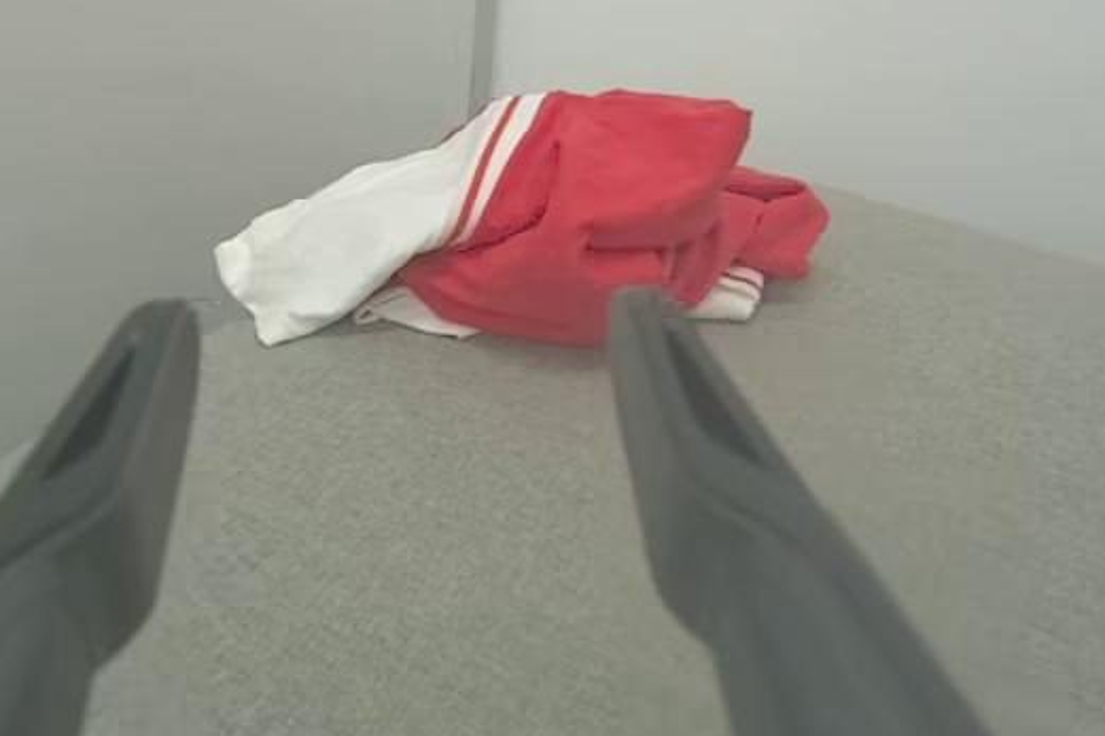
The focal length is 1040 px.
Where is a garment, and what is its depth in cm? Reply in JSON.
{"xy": [586, 196], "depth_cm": 35.1}
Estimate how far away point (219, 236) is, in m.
0.68
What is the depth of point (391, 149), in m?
0.80
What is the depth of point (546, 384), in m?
0.37
